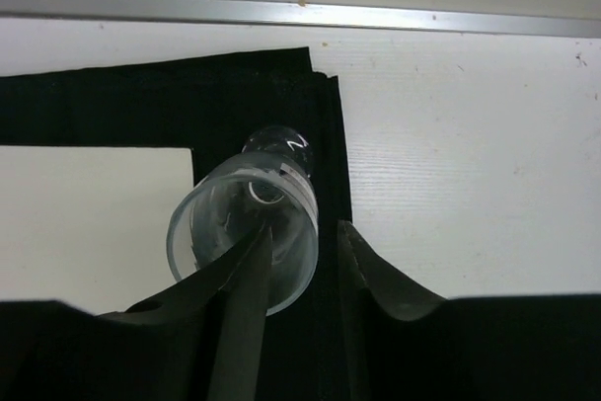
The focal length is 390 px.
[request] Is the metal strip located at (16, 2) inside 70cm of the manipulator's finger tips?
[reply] yes
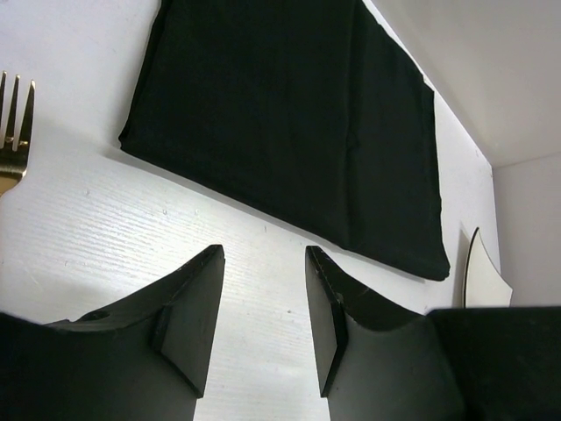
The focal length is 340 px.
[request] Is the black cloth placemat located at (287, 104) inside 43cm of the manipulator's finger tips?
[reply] yes
